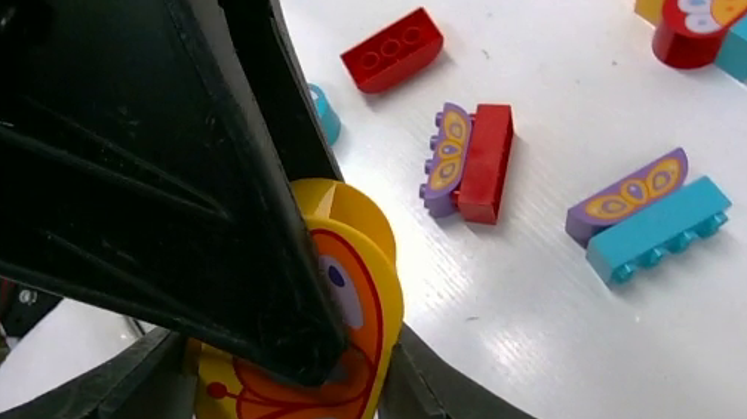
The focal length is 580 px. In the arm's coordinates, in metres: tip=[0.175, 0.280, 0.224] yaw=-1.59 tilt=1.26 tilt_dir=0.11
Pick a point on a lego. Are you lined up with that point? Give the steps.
Lego: pixel (392, 55)
Going straight down, the gripper lands at: (285, 325)
Gap right in the picture: about -0.005 m, after correcting for the viewing angle (in raw pixels, the point is right of the landing spot)
Gap up in the picture: about 0.222 m
Picture right, in the arm's axes = (cos(yaw), sin(yaw)) = (cos(-1.59), sin(-1.59)) = (-0.019, -1.000)
Picture up, in the arm's axes = (-sin(yaw), cos(yaw)) = (1.000, -0.019)
Move = gap right * picture right + gap up * picture up = -0.005 * (-0.019, -1.000) + 0.222 * (1.000, -0.019) = (0.222, 0.001) m
New position = tip + move = (0.175, 0.280) + (0.222, 0.001) = (0.397, 0.281) m
Distance to move = sqrt(0.222^2 + 0.001^2) = 0.222 m
Lined up (within 0.02 m)? 0.222 >= 0.02, so no
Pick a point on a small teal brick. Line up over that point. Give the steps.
Small teal brick: pixel (691, 213)
Going straight down, the gripper lands at: (285, 325)
Gap right in the picture: about 0.137 m
Gap up in the picture: about 0.084 m
Picture right, in the arm's axes = (cos(yaw), sin(yaw)) = (cos(-1.59), sin(-1.59)) = (-0.019, -1.000)
Picture up, in the arm's axes = (-sin(yaw), cos(yaw)) = (1.000, -0.019)
Move = gap right * picture right + gap up * picture up = 0.137 * (-0.019, -1.000) + 0.084 * (1.000, -0.019) = (0.081, -0.139) m
New position = tip + move = (0.175, 0.280) + (0.081, -0.139) = (0.256, 0.141) m
Distance to move = sqrt(0.081^2 + (-0.139)^2) = 0.161 m
Lined up to begin with (within 0.02 m)? 0.161 >= 0.02, so no
